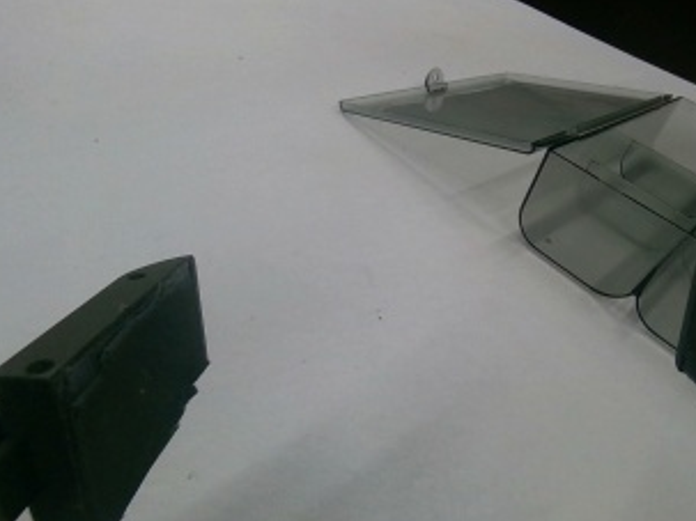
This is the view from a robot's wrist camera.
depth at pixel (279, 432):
14 cm
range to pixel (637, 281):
19 cm
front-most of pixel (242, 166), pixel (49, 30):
pixel (242, 166)
